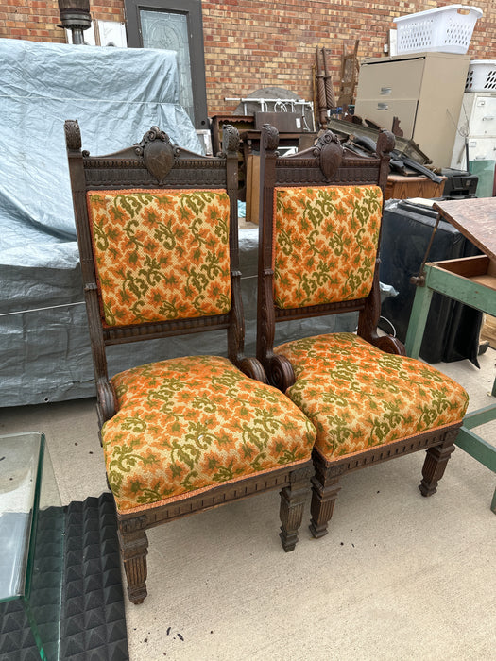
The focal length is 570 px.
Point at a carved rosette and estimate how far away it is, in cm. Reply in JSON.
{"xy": [157, 153], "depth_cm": 146.9}
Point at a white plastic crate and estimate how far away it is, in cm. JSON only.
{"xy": [437, 29], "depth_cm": 386.5}
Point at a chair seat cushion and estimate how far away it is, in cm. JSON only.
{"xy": [196, 430], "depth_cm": 131.0}
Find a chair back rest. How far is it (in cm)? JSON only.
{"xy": [158, 240], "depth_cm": 149.4}
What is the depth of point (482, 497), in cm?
174.0
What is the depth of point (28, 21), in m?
3.845
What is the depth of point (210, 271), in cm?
158.0
